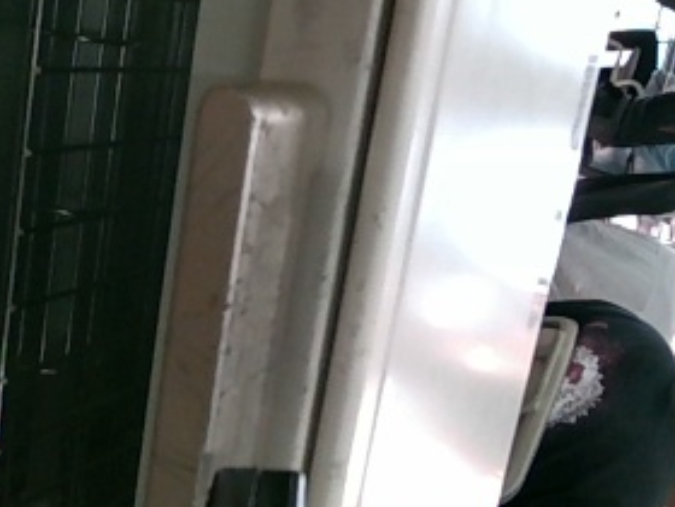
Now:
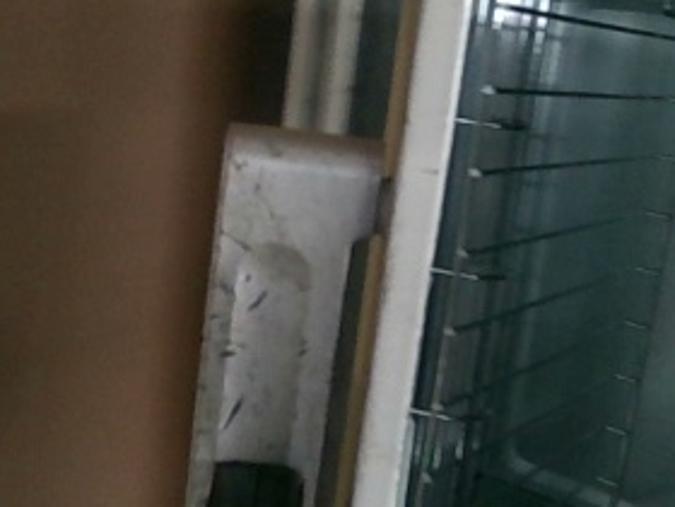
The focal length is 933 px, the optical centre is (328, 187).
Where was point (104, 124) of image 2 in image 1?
out of view
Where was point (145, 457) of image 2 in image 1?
out of view
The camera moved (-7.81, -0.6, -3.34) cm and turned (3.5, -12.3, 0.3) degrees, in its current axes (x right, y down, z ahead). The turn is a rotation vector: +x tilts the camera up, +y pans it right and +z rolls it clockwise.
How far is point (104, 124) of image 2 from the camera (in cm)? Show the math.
Same point in image 1: out of view, so can't triangulate
Estimated depth ≈ 27.8 cm
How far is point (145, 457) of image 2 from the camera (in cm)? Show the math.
Same point in image 1: out of view, so can't triangulate
Estimated depth ≈ 32.1 cm
